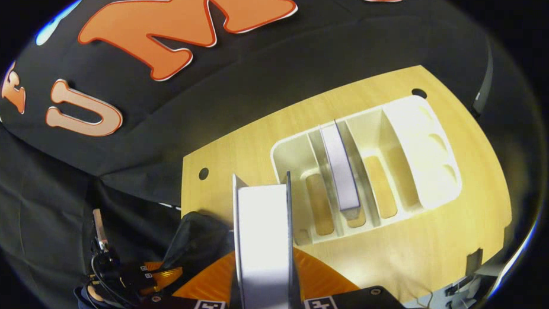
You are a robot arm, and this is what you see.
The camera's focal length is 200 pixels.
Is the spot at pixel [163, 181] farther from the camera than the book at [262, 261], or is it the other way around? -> The spot at pixel [163, 181]
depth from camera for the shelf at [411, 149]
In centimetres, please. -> About 30.8 cm
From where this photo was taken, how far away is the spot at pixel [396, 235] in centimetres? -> About 37.4 cm
